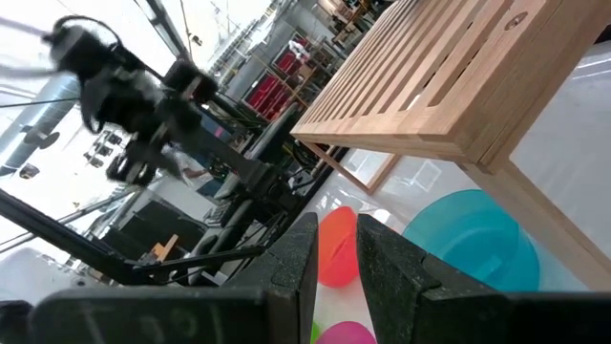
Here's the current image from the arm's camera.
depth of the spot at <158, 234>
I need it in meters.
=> Approximately 3.451 m
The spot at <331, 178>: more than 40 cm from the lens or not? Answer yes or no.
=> Yes
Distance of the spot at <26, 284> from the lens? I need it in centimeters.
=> Approximately 308.1 cm
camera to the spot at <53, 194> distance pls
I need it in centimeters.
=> Approximately 327.6 cm
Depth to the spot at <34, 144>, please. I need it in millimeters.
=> Approximately 2988 mm
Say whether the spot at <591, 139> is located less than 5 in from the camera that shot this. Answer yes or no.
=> No
